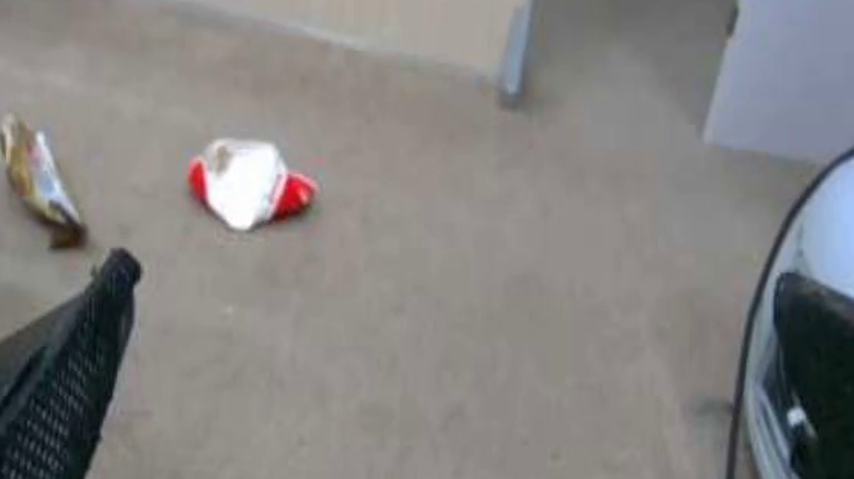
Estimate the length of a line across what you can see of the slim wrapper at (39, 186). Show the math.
Physical span ≈ 16.8 cm
Opposite edges: (9, 116), (65, 246)
Span in the image = sqrt((65 - 9)^2 + (246 - 116)^2) = 142 px
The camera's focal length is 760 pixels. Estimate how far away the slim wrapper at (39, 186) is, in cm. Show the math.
Depth = focal length * physical span / span in the image = 760 * 16.8 / 142 = 89.9 cm
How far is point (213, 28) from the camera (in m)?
1.469
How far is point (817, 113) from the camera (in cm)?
141.1
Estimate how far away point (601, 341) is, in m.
0.883
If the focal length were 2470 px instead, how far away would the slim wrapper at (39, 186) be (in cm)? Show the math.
Depth = focal length * physical span / span in the image = 2470 * 16.8 / 142 = 292.2 cm
